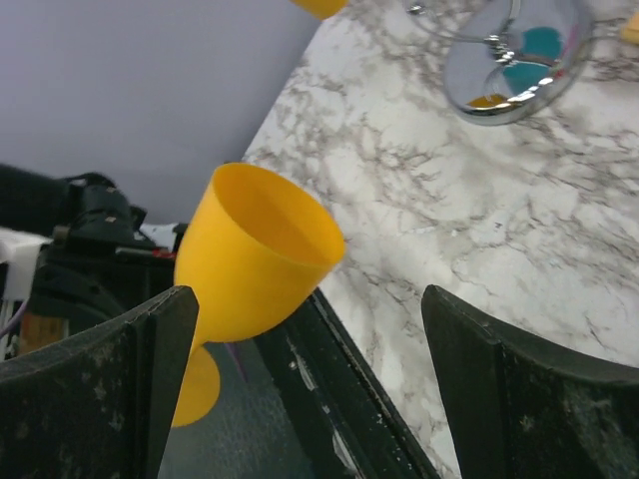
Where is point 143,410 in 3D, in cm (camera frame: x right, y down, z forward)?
(-4.8, 4.5, 10.4)

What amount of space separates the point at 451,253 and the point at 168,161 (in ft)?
1.961

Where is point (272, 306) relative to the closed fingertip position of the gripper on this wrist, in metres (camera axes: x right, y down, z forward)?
(-0.020, 0.014, 0.053)

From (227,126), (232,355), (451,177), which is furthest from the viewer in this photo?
(227,126)

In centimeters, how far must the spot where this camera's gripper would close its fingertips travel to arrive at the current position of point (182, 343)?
4.7

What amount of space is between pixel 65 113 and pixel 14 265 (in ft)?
1.529

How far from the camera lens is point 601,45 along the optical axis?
13.77 inches

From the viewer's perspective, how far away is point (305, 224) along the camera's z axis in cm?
24.5

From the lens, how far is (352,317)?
48.8 centimetres

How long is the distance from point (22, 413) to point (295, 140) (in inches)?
25.21

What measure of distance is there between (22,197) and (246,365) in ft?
1.286

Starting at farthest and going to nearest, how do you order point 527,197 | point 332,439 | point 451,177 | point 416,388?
point 332,439
point 451,177
point 416,388
point 527,197

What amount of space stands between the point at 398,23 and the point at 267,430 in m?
0.606

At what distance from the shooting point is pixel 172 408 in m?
0.124

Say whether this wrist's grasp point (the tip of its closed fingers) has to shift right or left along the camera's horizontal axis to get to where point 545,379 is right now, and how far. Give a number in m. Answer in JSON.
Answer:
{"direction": "right", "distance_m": 0.044}

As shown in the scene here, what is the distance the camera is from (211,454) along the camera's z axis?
634 millimetres

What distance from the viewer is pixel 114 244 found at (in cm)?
31.7

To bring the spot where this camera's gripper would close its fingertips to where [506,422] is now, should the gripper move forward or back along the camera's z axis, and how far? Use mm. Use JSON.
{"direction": "back", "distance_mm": 69}

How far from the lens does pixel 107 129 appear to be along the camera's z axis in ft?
2.255

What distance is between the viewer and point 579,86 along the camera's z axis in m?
0.355

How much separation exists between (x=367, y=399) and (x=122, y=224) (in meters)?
0.317

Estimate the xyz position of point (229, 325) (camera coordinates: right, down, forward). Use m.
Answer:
(-0.050, 0.045, 0.211)

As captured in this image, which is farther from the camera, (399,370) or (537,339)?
(399,370)

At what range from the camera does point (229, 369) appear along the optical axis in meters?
0.650

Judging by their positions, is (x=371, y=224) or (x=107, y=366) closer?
(x=107, y=366)

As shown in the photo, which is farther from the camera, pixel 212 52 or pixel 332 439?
pixel 212 52

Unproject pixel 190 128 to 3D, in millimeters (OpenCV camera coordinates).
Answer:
(-256, -220, 752)
